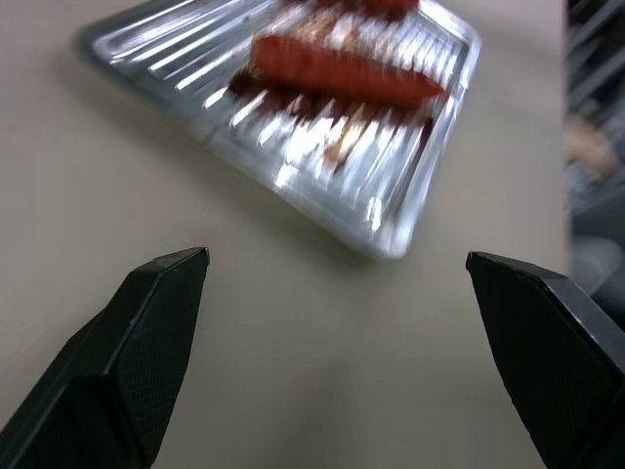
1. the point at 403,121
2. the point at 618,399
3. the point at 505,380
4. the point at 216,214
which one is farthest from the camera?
the point at 403,121

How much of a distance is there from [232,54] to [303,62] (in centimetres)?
3.4

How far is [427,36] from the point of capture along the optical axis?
25.9 centimetres

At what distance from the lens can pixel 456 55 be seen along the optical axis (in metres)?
0.26

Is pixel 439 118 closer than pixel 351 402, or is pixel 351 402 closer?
pixel 351 402

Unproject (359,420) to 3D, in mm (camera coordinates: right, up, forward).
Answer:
(13, -51, 105)

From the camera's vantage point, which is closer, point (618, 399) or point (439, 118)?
point (618, 399)

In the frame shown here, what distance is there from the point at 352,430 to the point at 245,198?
83mm

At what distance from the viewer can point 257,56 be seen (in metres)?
0.18

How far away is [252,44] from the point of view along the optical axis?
18.6cm

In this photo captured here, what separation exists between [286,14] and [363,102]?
0.245 feet

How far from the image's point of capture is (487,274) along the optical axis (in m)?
0.09

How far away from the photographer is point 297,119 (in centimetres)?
17.4

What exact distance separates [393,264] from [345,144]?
6.5cm

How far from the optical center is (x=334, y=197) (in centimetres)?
15.4

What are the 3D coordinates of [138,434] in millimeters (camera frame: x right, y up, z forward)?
(-28, -32, 62)

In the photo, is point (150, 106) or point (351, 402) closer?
point (351, 402)

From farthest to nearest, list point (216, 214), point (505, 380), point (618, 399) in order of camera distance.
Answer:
point (216, 214) > point (505, 380) > point (618, 399)

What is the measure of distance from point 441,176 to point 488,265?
0.10 m

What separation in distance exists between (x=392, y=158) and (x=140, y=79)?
0.369 feet

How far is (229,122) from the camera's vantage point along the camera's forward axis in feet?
0.52

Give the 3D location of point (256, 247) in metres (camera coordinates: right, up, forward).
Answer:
(-0.019, -0.004, 0.128)

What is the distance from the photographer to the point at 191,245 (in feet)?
0.40
